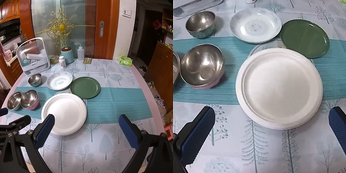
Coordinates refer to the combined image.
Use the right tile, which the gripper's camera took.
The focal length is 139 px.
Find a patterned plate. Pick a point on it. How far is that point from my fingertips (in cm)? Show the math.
Where the fingertips would meet: pixel (270, 105), depth ≈ 13.1 cm
Patterned plate: pixel (258, 49), depth ≈ 43.0 cm
Ahead = object depth − fingertip depth = 43.0 − 13.1 = 29.9 cm
Right of the fingertips ≈ -3.7 cm
Down from the fingertips ≈ -9.7 cm
Straight-line distance = √(ahead² + right² + down²) = √(29.9² + (-3.7)² + (-9.7)²) = 31.7 cm
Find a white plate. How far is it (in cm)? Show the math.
Position in the image: (279, 89)
Edge pixels: (235, 92), (322, 85)
Span in pixels = √((322 − 235)² + (92 − 85)²) = 87 px
Real span ≈ 22.9 cm
Distance = focal length × real span ÷ span in pixels = 139 × 22.9 ÷ 87 = 36.6 cm
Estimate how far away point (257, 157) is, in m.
0.274
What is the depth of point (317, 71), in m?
0.380
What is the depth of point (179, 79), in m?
0.351
